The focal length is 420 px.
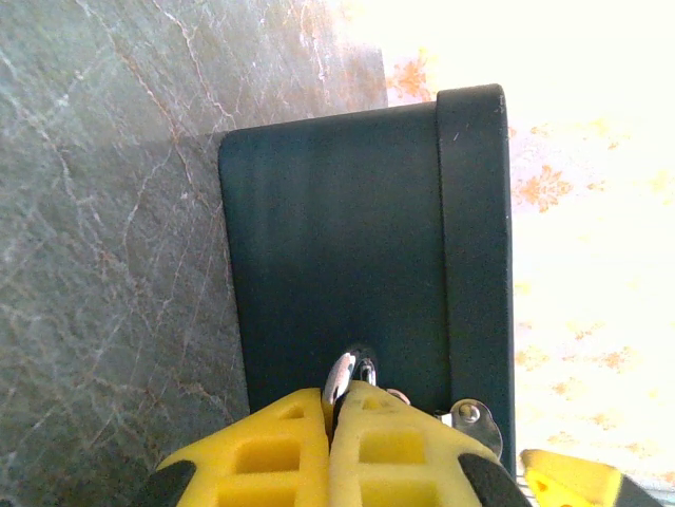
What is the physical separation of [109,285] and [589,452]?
89.0 cm

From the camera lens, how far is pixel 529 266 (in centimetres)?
53.7

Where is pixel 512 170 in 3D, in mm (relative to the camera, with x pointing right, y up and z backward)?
(203, 95, -467)

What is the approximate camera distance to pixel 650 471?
72.3 centimetres

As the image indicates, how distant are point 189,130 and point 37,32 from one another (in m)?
0.04

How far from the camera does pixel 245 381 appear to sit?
12.4 centimetres

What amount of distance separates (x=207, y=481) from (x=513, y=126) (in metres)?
0.47

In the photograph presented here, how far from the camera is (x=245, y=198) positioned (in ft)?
0.37

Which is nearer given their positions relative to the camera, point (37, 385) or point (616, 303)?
point (37, 385)

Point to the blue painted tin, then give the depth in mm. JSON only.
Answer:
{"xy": [338, 242], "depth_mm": 108}

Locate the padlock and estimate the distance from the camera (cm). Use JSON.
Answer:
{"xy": [350, 371], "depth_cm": 9.0}

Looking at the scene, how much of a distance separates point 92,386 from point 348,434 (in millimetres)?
46

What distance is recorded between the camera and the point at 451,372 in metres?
0.10

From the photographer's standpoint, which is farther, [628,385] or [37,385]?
[628,385]

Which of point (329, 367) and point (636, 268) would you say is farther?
point (636, 268)

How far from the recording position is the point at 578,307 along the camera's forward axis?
1.832ft

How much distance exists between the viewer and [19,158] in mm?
63

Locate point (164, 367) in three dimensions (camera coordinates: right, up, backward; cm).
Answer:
(-3.7, -2.5, -9.1)

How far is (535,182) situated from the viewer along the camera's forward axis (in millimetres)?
471
